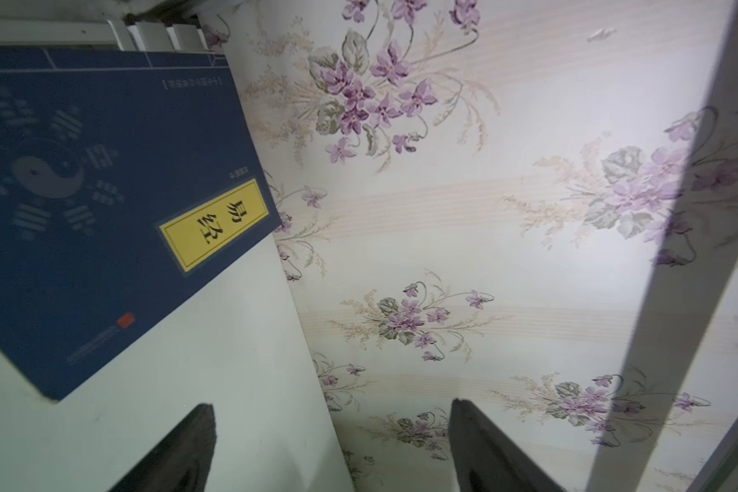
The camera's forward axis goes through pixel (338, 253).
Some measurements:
**Express the yellow label's location in a fingertip-centered frame whose axes match the camera (x right, y down, z forward). Units: millimeters.**
(-85, -73, 115)

**Report the 3D vector pointing from the gripper's fingertips to the navy book. Axes: x right, y down, z forward. Units: millimeters.**
(-122, -79, 53)

